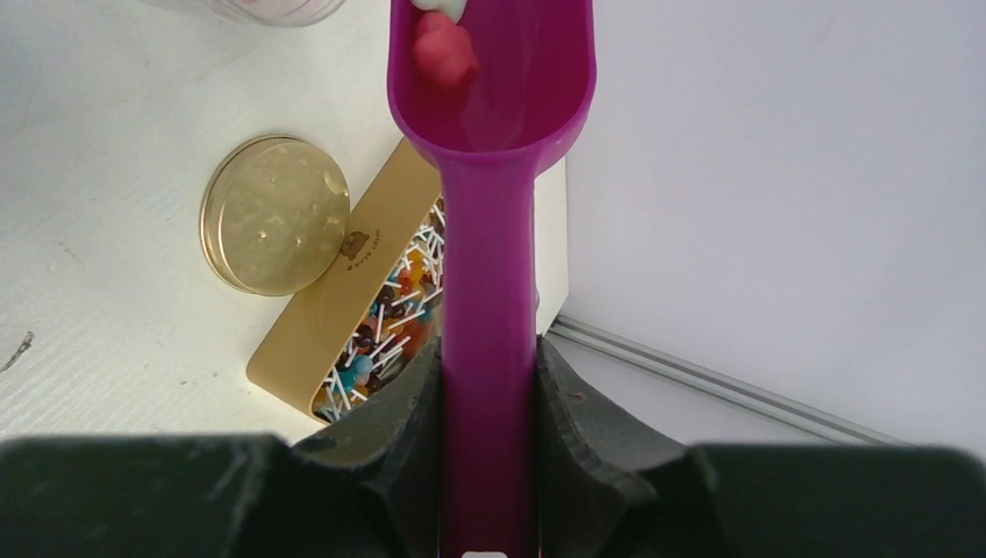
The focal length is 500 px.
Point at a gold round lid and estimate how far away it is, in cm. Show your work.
Location: (276, 204)
Edges: (254, 294), (293, 138)
Size in the image = sqrt((293 - 254)^2 + (294 - 138)^2) = 161 px
Real size: about 8.1 cm
Depth = focal length * real size / size in the image = 500 * 8.1 / 161 = 25.2 cm
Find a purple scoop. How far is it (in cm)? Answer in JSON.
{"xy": [494, 130], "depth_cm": 14.5}
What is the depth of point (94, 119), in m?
0.182
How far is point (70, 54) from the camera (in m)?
0.171
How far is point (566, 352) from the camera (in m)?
0.820
